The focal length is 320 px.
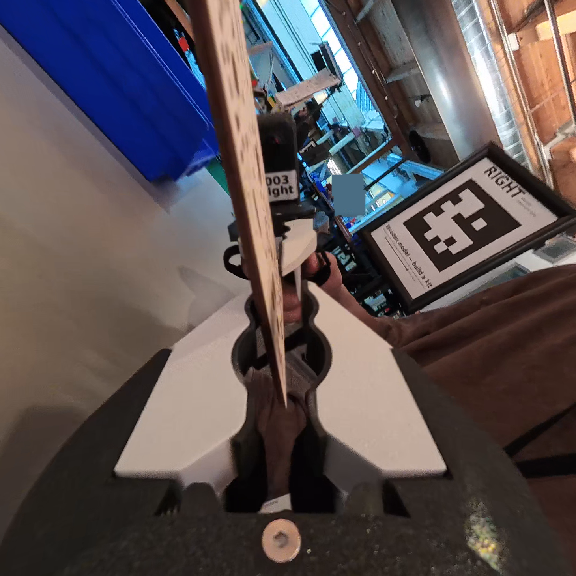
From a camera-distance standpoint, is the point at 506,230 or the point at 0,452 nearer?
the point at 0,452

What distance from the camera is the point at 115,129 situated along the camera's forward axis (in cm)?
38.2

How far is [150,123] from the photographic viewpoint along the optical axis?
376 millimetres

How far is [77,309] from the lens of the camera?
0.657ft

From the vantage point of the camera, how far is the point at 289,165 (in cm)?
31.8

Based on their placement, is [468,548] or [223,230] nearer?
[468,548]

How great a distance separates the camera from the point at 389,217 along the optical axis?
0.724 metres

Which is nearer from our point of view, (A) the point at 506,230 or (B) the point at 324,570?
(B) the point at 324,570

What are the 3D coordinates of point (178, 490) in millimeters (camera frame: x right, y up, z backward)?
(-21, -40, -58)

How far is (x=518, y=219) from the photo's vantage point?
1.909ft

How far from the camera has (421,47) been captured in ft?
12.147

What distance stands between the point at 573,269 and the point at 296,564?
0.490m

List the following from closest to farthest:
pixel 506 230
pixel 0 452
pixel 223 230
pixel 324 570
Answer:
pixel 324 570
pixel 0 452
pixel 223 230
pixel 506 230

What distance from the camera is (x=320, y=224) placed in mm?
272

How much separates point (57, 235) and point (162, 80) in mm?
222

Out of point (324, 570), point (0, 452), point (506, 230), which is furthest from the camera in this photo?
point (506, 230)

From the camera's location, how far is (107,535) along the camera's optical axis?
0.049 metres

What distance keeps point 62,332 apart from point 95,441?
0.480 ft

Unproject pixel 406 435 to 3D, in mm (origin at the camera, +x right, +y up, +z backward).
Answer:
(26, -33, -68)

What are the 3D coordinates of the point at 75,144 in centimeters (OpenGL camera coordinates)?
(-20.4, 13.5, -32.0)

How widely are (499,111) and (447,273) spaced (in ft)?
12.413

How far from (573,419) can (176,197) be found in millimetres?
499

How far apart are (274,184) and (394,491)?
0.306 meters
